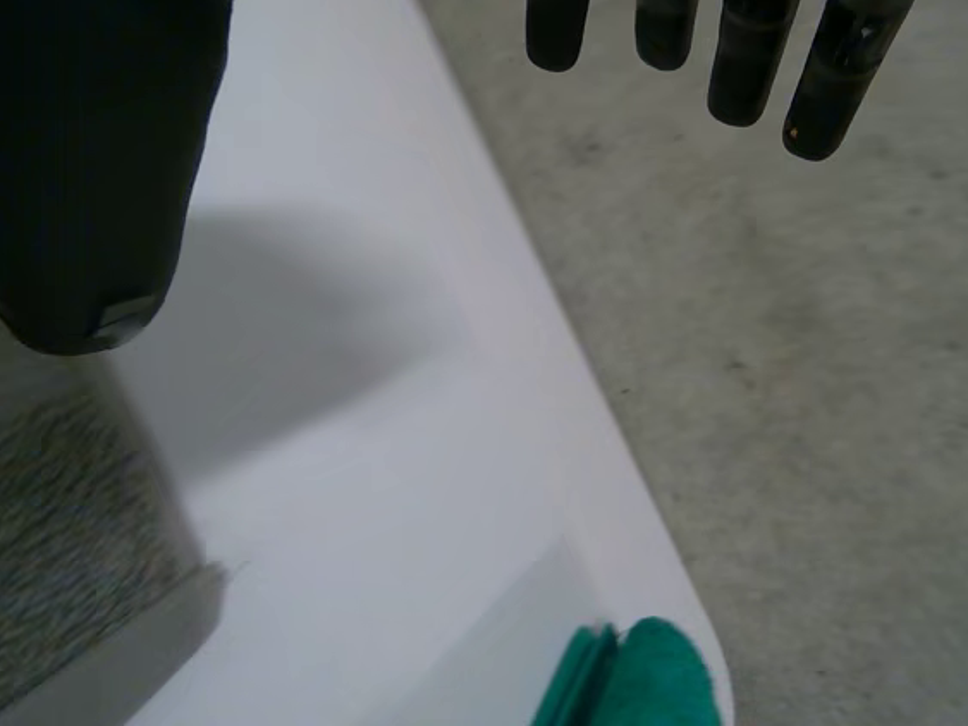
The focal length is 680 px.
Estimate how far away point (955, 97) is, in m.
0.450
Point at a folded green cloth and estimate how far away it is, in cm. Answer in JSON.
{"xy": [631, 683], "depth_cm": 27.3}
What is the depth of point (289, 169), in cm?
28.6
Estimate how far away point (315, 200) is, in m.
0.294
